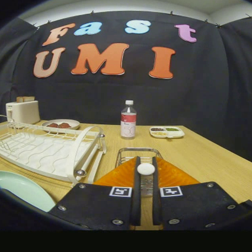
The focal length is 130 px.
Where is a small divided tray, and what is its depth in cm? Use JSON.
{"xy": [167, 131], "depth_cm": 62.6}
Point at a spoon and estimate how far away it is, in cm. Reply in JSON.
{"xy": [146, 169], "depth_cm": 10.5}
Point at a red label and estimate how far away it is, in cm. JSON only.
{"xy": [128, 119], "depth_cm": 51.3}
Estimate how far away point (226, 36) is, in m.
0.671
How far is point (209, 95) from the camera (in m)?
0.802
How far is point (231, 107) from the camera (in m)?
0.781
